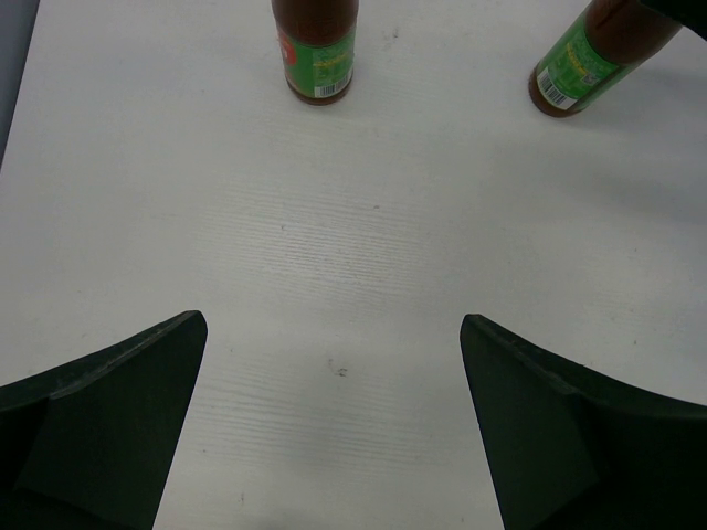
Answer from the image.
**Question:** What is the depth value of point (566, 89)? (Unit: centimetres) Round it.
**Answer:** About 31 centimetres.

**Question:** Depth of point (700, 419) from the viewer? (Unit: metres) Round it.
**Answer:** Roughly 0.05 metres from the viewpoint.

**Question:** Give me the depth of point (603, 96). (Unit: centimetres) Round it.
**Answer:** Estimated at 35 centimetres.

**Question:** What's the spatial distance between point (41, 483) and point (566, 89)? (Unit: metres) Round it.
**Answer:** It comes to 0.36 metres.

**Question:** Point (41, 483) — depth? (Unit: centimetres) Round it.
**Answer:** Roughly 7 centimetres from the viewpoint.

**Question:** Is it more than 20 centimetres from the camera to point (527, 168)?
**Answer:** yes

